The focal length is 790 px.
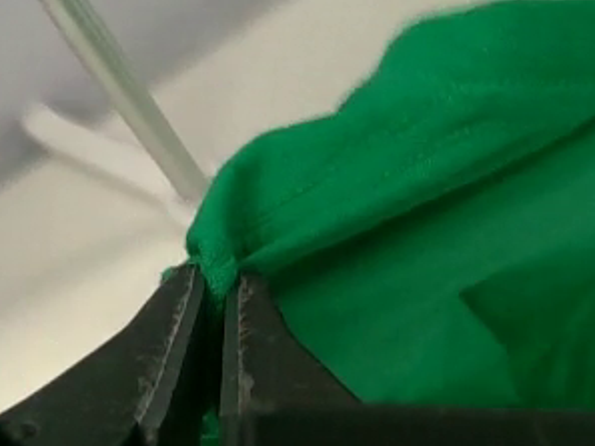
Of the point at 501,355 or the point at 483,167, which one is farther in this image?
the point at 501,355

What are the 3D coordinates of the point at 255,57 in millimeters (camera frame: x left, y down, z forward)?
(38, -150, 700)

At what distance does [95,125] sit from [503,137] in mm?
581

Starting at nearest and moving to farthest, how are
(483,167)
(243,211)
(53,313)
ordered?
(243,211) → (483,167) → (53,313)

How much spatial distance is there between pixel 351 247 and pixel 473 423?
0.132 metres

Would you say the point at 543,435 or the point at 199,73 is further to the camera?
the point at 199,73

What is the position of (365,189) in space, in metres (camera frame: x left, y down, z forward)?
(-0.014, -0.007, 0.162)

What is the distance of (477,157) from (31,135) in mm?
580

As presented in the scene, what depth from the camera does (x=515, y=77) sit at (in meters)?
0.174

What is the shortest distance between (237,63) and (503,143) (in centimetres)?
55.1

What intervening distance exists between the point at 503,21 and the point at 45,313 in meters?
0.526

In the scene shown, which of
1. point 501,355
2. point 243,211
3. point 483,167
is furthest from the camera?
point 501,355

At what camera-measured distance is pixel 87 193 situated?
66.7 cm

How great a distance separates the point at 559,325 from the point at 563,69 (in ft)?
1.301

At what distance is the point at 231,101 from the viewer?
68.3 centimetres

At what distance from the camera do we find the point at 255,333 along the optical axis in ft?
0.355

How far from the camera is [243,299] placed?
125 mm

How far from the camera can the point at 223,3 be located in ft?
2.338

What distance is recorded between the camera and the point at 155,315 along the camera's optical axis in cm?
11.7

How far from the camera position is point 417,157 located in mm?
167

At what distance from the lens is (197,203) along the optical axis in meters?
0.607

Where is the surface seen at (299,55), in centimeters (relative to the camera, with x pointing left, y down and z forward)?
(-0.1, -14.9, 69.2)

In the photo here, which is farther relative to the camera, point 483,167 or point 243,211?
point 483,167
